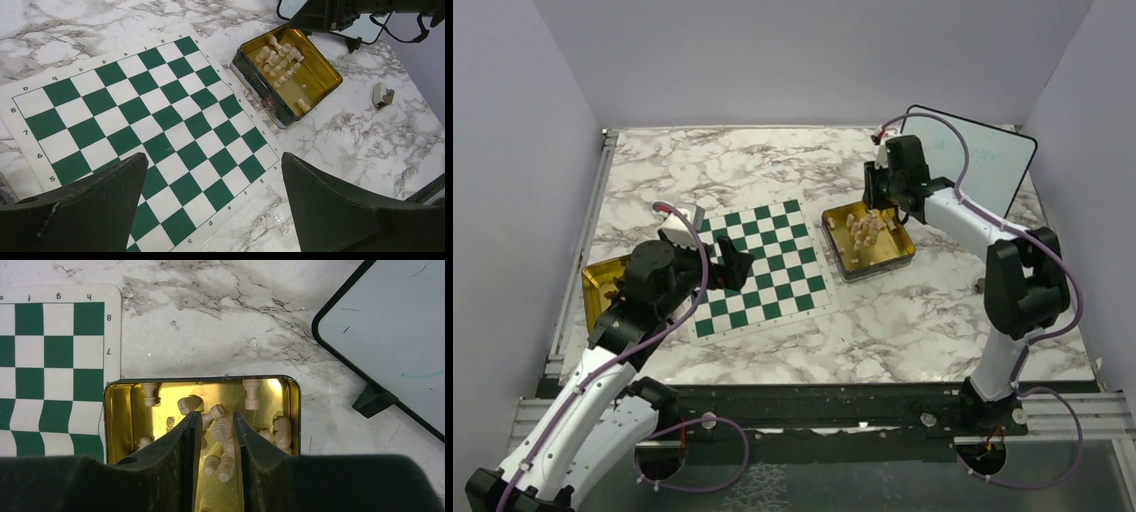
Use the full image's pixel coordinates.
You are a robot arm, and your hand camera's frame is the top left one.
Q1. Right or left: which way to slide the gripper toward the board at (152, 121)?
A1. Left

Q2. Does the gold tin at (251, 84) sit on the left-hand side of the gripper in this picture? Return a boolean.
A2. False

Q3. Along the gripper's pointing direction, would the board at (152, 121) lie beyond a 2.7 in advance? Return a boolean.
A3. True

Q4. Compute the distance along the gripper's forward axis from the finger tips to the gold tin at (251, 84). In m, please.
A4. Approx. 0.26 m

